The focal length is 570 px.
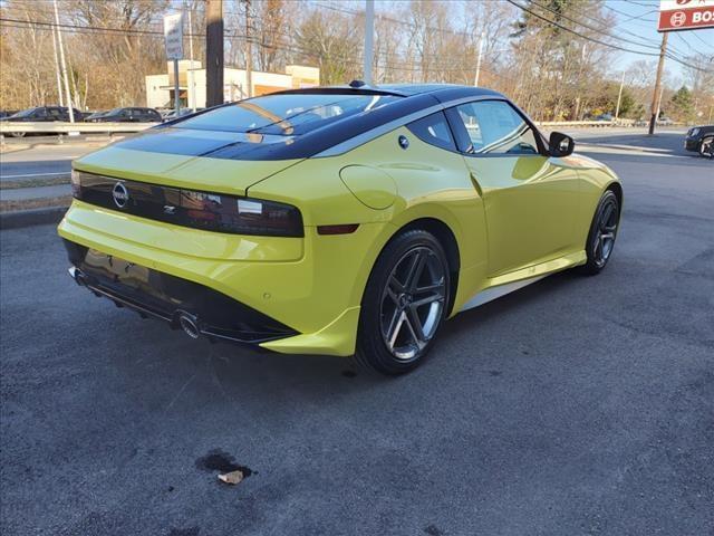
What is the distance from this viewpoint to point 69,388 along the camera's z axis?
2.96 metres

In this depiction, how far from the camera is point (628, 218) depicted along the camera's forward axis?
8.05 metres

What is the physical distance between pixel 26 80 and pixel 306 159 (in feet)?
155

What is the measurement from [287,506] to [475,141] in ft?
7.72

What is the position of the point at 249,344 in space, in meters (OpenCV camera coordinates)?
(-0.47, 0.34, 2.51)

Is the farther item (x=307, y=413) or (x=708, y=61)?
(x=708, y=61)

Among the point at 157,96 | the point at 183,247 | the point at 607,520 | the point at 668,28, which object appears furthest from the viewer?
the point at 157,96

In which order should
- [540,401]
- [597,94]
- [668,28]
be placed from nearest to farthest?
[540,401], [668,28], [597,94]

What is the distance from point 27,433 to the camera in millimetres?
2562

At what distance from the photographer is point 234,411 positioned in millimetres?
2760

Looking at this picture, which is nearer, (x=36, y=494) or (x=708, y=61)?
(x=36, y=494)

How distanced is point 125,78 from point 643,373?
51.4 metres

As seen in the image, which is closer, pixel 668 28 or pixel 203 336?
pixel 203 336

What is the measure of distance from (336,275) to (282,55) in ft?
193

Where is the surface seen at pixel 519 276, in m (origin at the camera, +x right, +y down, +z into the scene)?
(1.10, 0.06, 3.87)

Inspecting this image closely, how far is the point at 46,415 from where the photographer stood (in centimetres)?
270

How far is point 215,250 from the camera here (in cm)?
241

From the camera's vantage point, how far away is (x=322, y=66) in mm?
56344

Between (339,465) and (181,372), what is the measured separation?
1.18m

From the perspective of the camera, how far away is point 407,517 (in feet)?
6.81

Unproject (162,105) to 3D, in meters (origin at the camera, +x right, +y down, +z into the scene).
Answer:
(-17.31, -14.43, 50.81)

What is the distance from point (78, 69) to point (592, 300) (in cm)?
5019

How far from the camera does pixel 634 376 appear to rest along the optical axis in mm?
3225
